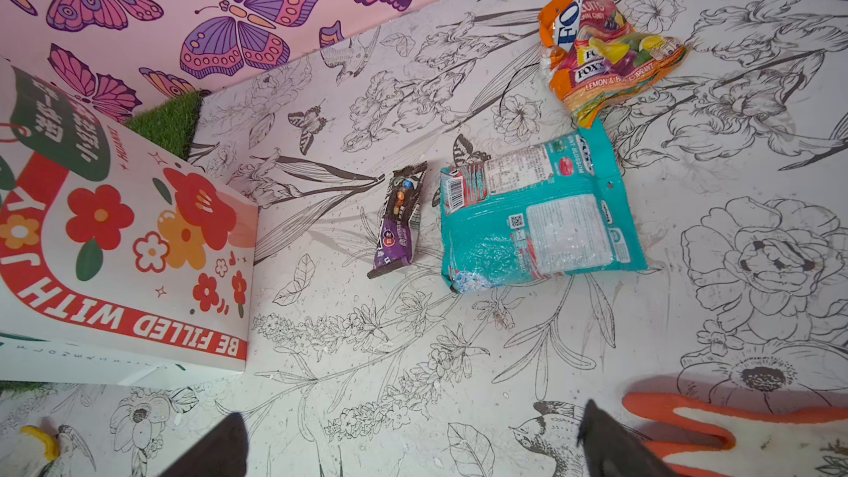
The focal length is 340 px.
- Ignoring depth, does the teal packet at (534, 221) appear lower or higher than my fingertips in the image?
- Higher
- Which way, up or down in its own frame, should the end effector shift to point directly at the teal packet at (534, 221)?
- Down
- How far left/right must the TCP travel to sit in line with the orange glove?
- 21.1 cm right
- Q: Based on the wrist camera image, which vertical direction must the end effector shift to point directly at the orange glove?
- Down
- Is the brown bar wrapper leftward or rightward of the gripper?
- Left
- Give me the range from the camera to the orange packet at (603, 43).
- 32.2 cm
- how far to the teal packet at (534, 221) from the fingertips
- 23.7 cm
